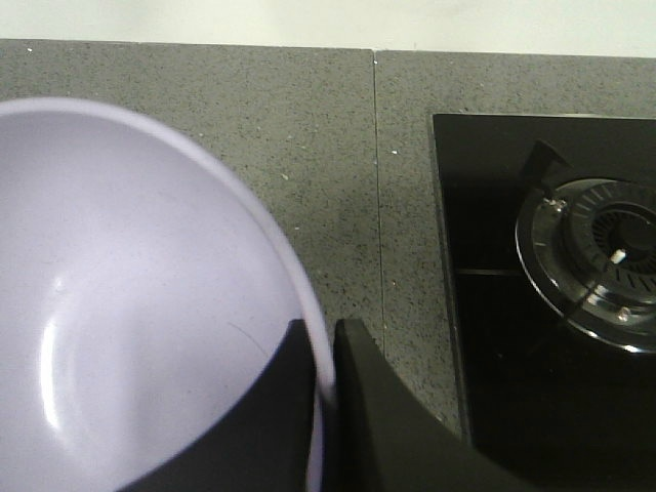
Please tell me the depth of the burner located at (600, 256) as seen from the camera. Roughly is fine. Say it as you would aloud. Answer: Forty-one centimetres.
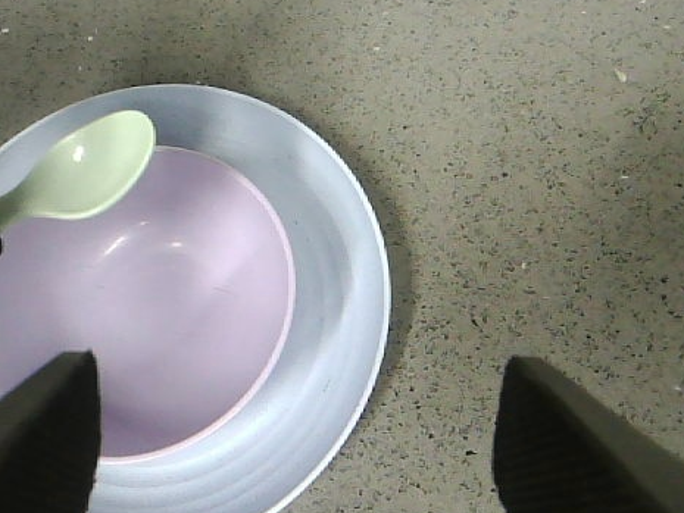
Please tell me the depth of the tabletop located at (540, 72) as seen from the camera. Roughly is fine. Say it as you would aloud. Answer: Forty centimetres.
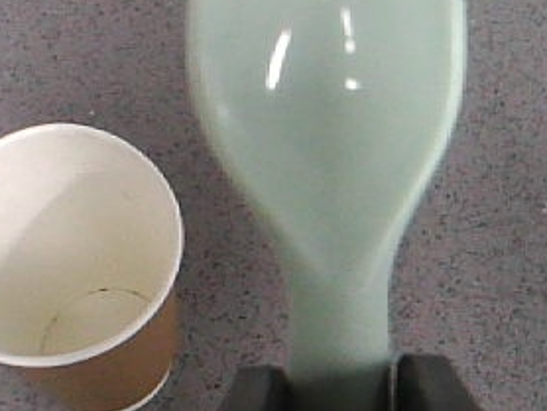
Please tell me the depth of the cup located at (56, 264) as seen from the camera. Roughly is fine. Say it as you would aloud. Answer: Forty-three centimetres.
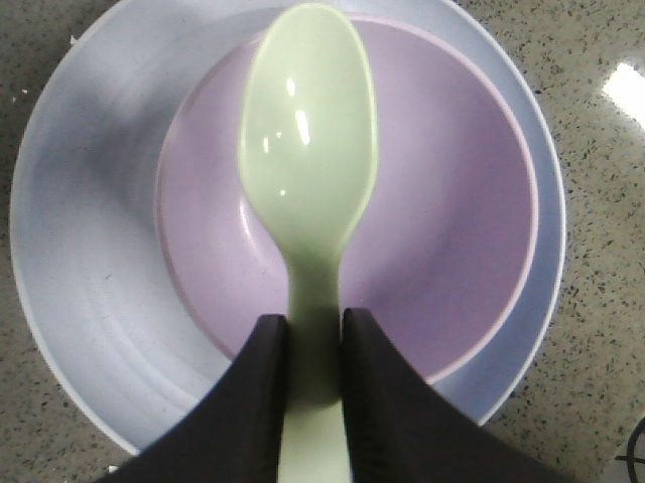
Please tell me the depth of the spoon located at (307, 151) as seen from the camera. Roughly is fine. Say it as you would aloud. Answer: Twelve centimetres.
